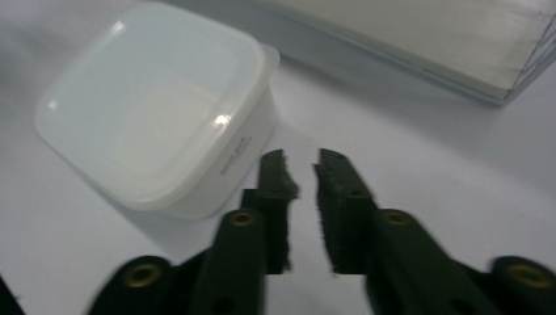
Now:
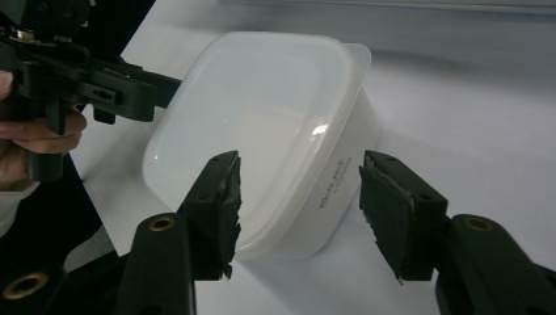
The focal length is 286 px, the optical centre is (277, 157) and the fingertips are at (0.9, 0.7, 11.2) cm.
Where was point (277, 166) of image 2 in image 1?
[185, 137]
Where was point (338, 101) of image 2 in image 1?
[248, 91]
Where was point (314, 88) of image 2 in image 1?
[229, 76]
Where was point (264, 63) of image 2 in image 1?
[185, 42]
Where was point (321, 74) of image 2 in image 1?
[237, 65]
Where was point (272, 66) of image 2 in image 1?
[192, 47]
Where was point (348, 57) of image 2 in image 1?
[262, 55]
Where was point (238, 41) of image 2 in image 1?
[160, 12]
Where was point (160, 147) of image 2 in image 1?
[59, 98]
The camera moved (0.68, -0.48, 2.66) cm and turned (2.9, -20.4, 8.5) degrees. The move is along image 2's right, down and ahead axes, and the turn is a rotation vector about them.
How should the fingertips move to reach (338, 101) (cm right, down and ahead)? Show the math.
Match in image 1: (248, 91)
Lens distortion: small
Without the rotation = (248, 91) rotated by (-2.9, 20.4, -8.5) degrees = (342, 102)
Shift in x = 342 - 338 = 4 px, too small to triangulate
Depth ~ 11.7 cm
Right of the camera = (x - centre x) * depth / focal length = (338 - 277) * 11.7 / 286 = 2.5 cm
Down from the camera = (y - centre y) * depth / focal length = (101 - 157) * 11.7 / 286 = -2.3 cm
Offset = (right, down, depth) - fingertips = (2.5, -2.3, 11.7) - (0.9, 0.7, 11.2) = (1.6, -3.0, 0.5) cm
Between the fingers? no
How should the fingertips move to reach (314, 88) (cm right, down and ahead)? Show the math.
Match in image 1: (229, 76)
Lens distortion: small
Without the rotation = (229, 76) rotated by (-2.9, 20.4, -8.5) degrees = (321, 92)
Shift in x = 321 - 314 = 7 px, too small to triangulate
Depth ~ 12.7 cm
Right of the camera = (x - centre x) * depth / focal length = (314 - 277) * 12.7 / 286 = 1.6 cm
Down from the camera = (y - centre y) * depth / focal length = (88 - 157) * 12.7 / 286 = -3.1 cm
Offset = (right, down, depth) - fingertips = (1.6, -3.1, 12.7) - (0.9, 0.7, 11.2) = (0.7, -3.8, 1.5) cm
Between the fingers? no
